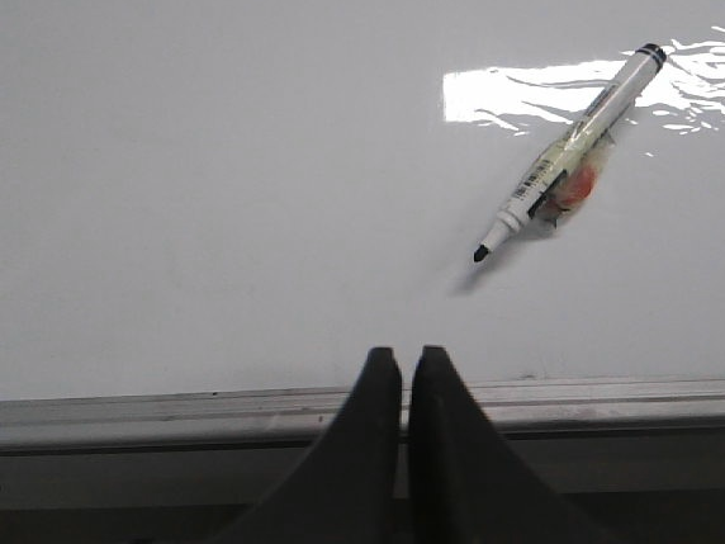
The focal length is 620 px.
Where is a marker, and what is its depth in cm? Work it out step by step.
Pixel: (559, 162)
Edge pixels: (474, 255), (660, 47)
Span in the image = sqrt((660 - 474)**2 + (255 - 47)**2) = 279 px
Physical span ~ 13.4 cm
Distance = focal length * physical span / span in the image = 620 * 13.4 / 279 = 29.8 cm
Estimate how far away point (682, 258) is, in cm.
29.7
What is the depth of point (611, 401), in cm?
27.5
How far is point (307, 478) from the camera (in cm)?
7.2
